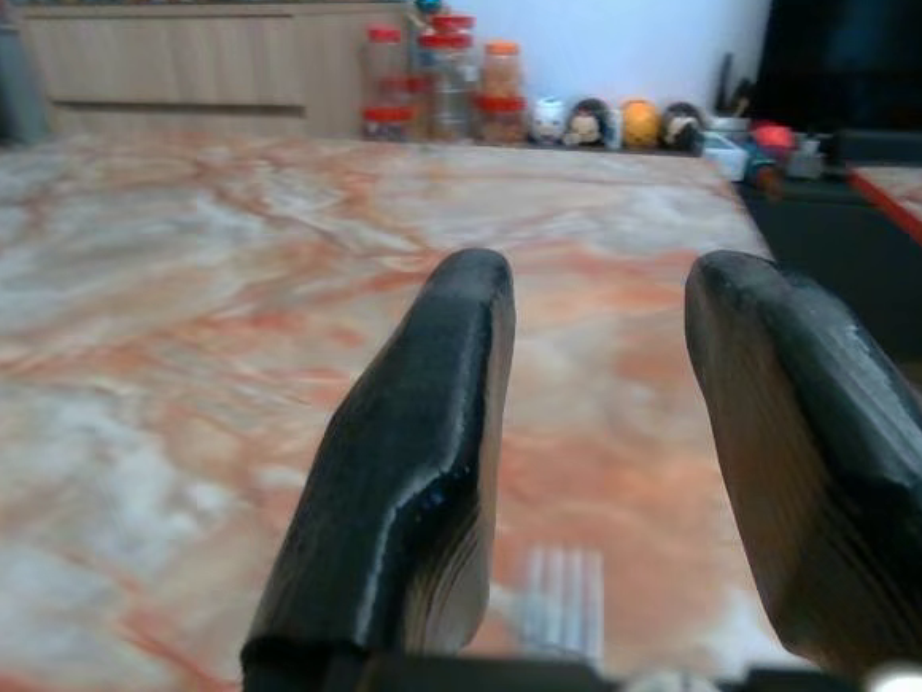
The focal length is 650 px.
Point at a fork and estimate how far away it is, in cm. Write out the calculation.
Location: (563, 589)
Edges: (520, 604), (602, 609)
Apparent span = sqrt((602 - 520)**2 + (609 - 604)**2) = 82 px
Physical span ~ 2.6 cm
Depth = focal length * physical span / apparent span = 650 * 2.6 / 82 = 20.6 cm
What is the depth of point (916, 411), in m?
0.062
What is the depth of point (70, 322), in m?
0.390
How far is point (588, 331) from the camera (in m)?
0.377
